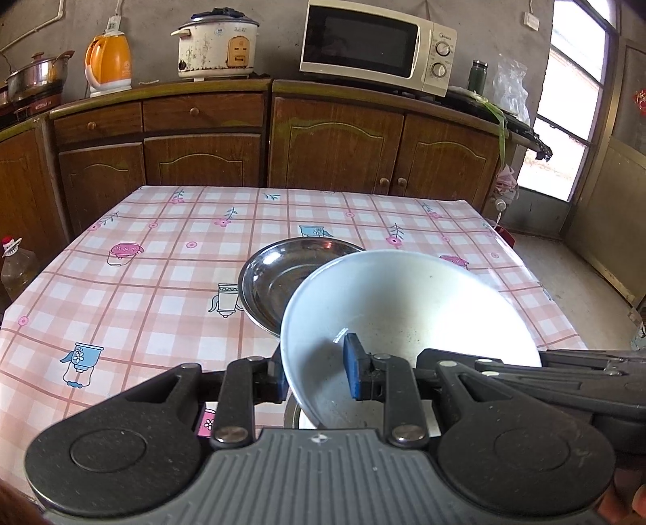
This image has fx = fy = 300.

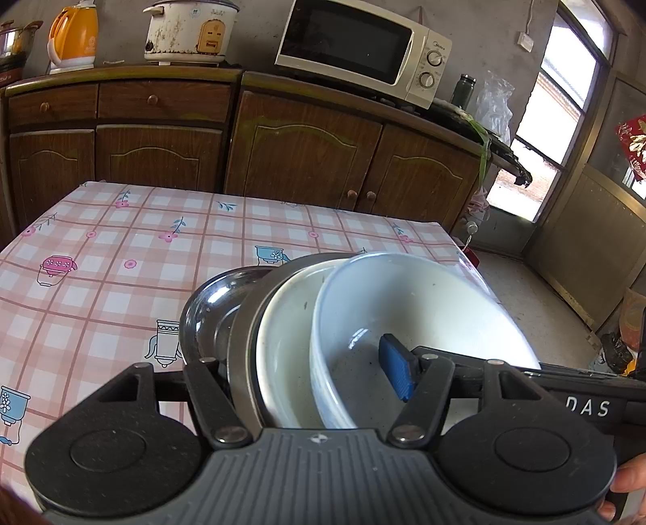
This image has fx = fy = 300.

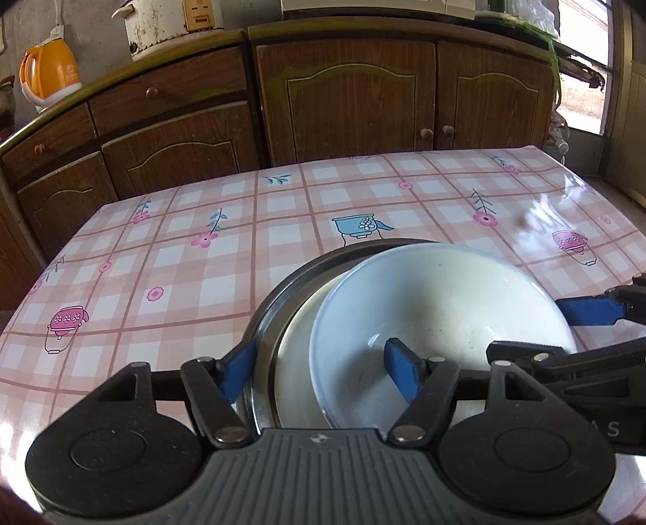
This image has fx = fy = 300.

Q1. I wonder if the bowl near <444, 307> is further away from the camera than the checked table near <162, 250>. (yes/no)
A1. No

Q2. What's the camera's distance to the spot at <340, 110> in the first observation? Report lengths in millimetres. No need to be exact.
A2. 710 mm

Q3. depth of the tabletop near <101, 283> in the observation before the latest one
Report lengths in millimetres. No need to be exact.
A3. 315 mm

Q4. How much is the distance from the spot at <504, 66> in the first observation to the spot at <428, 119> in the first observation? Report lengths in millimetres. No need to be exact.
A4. 651 mm

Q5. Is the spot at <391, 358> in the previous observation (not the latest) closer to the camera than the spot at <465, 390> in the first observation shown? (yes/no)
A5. No

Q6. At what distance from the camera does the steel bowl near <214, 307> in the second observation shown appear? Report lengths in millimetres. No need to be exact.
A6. 330 mm

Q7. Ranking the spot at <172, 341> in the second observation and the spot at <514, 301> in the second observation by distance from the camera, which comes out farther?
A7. The spot at <514, 301> in the second observation

